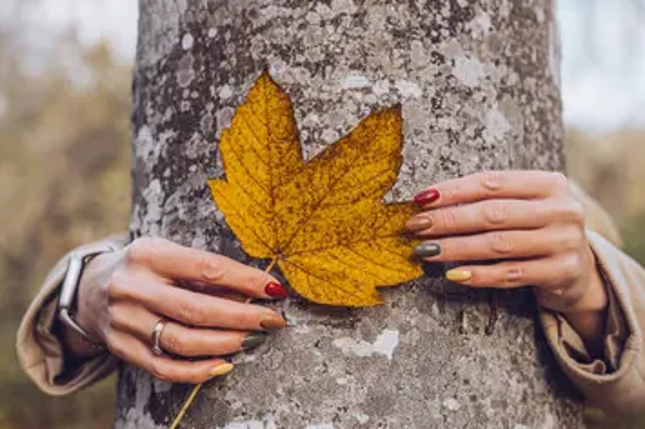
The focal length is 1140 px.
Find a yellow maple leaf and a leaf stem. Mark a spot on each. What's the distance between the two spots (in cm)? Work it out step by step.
Yellow maple leaf: pixel (317, 200), depth ≈ 84.3 cm
Leaf stem: pixel (173, 424), depth ≈ 89.7 cm
Difference in the image plane ≈ 20.6 cm
Depth difference = 89.7 - 84.3 = 5.4 cm
Total distance = √(difference in the image plane² + depth difference²) = √(20.6² + 5.4²) = 21.3 cm
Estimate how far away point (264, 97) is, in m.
0.842
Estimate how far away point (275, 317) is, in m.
0.853
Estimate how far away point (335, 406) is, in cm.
86.4
